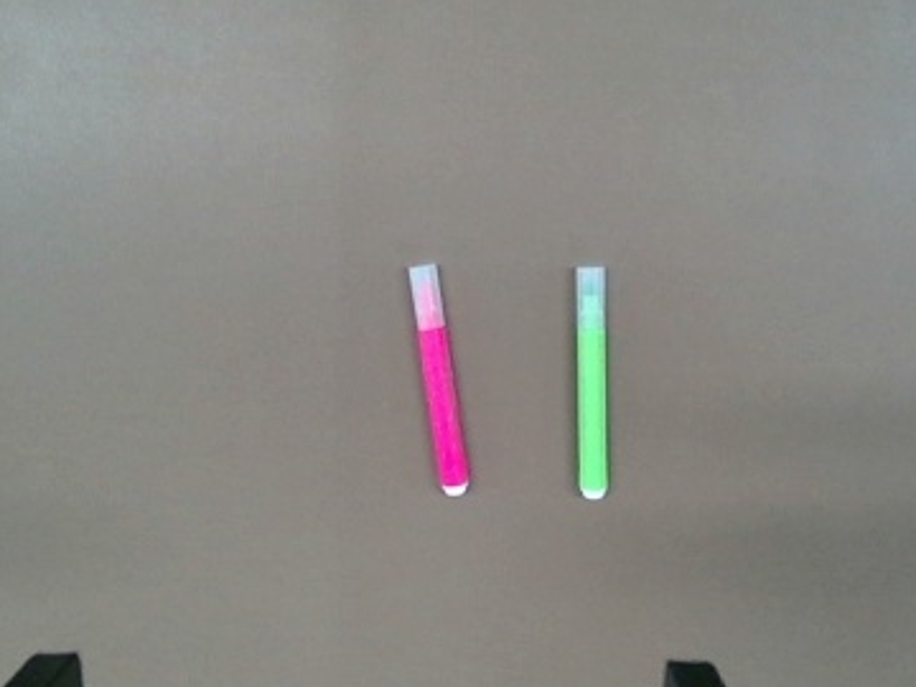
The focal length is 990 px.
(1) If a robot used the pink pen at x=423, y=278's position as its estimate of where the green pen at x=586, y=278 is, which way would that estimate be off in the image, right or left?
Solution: Left
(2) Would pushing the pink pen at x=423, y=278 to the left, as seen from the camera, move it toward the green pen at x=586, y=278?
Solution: No
